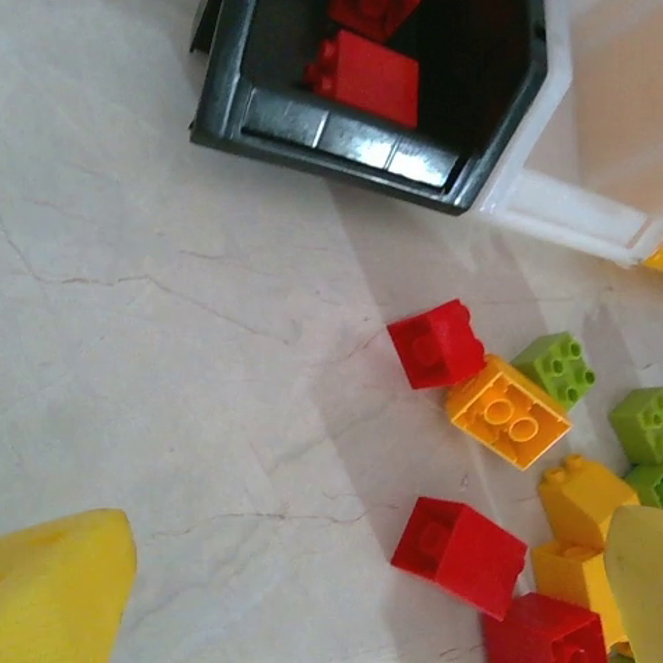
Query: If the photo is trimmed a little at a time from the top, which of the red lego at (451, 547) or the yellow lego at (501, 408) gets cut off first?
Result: The yellow lego.
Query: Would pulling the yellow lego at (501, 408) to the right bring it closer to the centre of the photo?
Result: No.
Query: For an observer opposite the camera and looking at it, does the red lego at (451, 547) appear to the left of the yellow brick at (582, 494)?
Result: No.
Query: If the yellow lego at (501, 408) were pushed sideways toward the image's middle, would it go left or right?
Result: Left.
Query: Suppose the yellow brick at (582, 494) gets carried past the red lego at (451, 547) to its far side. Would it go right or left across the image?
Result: Left.
